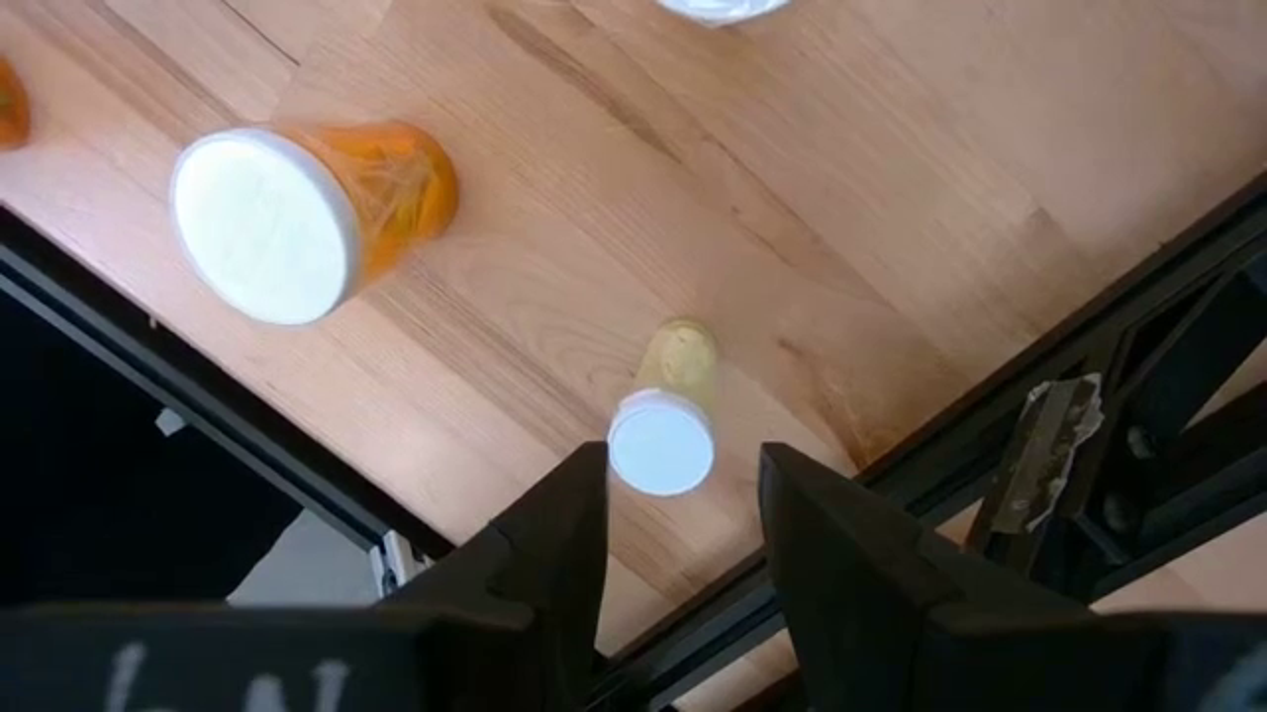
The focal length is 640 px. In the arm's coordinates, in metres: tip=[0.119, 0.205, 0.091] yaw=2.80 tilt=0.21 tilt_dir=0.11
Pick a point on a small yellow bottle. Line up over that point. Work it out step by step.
Small yellow bottle: at (664, 424)
Spot straight below the gripper: (728, 279)
Gap right in the picture: about -0.010 m
Gap up in the picture: about -0.015 m
Picture right, in the arm's axes = (cos(yaw), sin(yaw)) = (cos(2.80), sin(2.80)) = (-0.942, 0.335)
Picture up, in the arm's axes = (-sin(yaw), cos(yaw)) = (-0.335, -0.942)
Move = gap right * picture right + gap up * picture up = -0.010 * (-0.942, 0.335) + (-0.015) * (-0.335, -0.942) = (0.014, 0.011) m
New position = tip + move = (0.119, 0.205) + (0.014, 0.011) = (0.133, 0.216) m
Length of the move = sqrt(0.014^2 + 0.011^2) = 0.018 m
Lined up already (within 0.02 m)? 0.018 < 0.02, so yes
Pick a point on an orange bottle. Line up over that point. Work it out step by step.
Orange bottle: at (297, 210)
Spot straight below the gripper: (728, 279)
Gap right in the picture: about -0.089 m
Gap up in the picture: about 0.033 m
Picture right, in the arm's axes = (cos(yaw), sin(yaw)) = (cos(2.80), sin(2.80)) = (-0.942, 0.335)
Picture up, in the arm's axes = (-sin(yaw), cos(yaw)) = (-0.335, -0.942)
Move = gap right * picture right + gap up * picture up = -0.089 * (-0.942, 0.335) + 0.033 * (-0.335, -0.942) = (0.073, -0.061) m
New position = tip + move = (0.119, 0.205) + (0.073, -0.061) = (0.192, 0.144) m
Length of the move = sqrt(0.073^2 + (-0.061)^2) = 0.095 m
Lined up already (within 0.02 m)? 0.095 >= 0.02, so no
